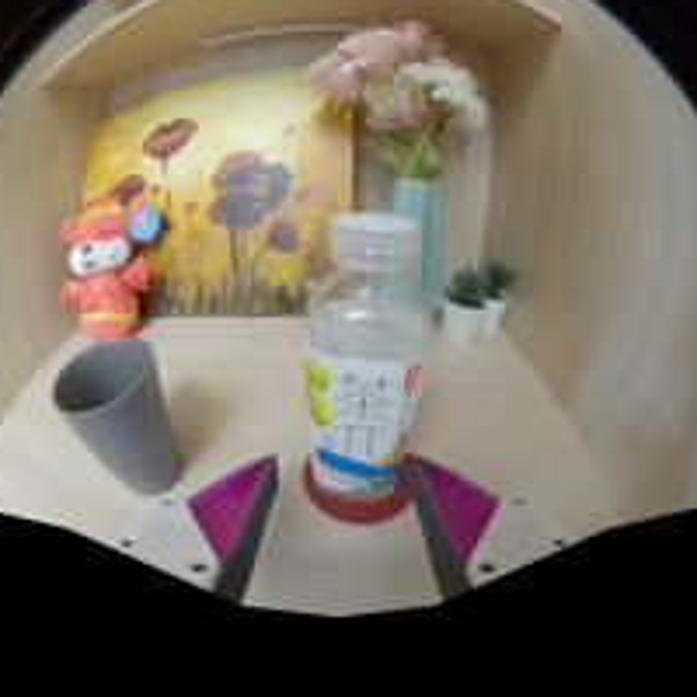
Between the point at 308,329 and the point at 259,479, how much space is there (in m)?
0.074

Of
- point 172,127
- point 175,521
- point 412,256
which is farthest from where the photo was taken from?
point 172,127

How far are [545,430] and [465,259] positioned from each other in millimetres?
350

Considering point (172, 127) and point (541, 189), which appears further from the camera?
point (172, 127)

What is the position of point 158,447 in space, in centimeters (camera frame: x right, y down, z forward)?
(-12.8, 6.9, 17.0)

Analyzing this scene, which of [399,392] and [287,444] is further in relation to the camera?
[287,444]

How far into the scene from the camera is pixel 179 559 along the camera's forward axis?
0.200 ft

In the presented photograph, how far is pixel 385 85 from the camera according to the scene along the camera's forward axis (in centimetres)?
23.9

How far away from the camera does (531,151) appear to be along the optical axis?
292 mm

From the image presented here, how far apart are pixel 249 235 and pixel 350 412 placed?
1.103 ft

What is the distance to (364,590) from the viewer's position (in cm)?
14.5

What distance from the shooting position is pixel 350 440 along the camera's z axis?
6.35 inches

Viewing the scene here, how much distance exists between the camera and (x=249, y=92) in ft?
1.018

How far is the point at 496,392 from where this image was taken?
1.038 feet

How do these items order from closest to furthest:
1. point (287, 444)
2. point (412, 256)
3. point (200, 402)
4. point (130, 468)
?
1. point (412, 256)
2. point (130, 468)
3. point (287, 444)
4. point (200, 402)

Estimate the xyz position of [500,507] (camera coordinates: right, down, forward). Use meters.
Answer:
(0.057, 0.060, 0.092)

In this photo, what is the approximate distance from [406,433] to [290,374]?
0.631 feet

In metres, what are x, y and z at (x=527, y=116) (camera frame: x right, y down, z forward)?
(0.258, -0.322, 0.268)

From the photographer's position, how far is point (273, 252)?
40.1 centimetres

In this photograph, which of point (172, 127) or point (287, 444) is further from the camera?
point (172, 127)

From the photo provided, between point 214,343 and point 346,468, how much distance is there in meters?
0.280

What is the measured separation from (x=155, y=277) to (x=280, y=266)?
210mm

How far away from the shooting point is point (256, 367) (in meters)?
0.339
